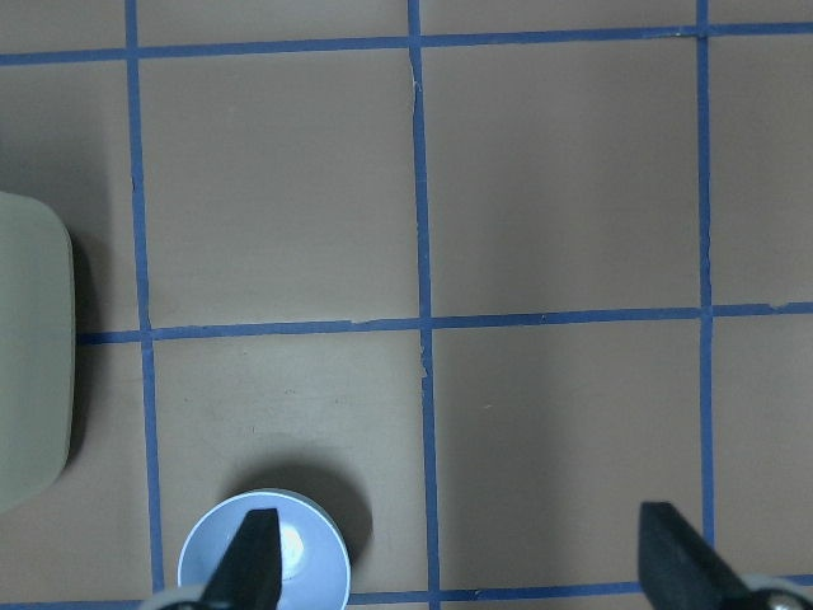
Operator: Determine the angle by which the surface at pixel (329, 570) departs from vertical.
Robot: 49 deg
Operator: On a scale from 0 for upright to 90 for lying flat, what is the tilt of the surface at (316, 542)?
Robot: 70 deg
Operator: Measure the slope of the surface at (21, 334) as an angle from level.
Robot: 88 deg
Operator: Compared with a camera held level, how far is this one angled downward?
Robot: 84 deg
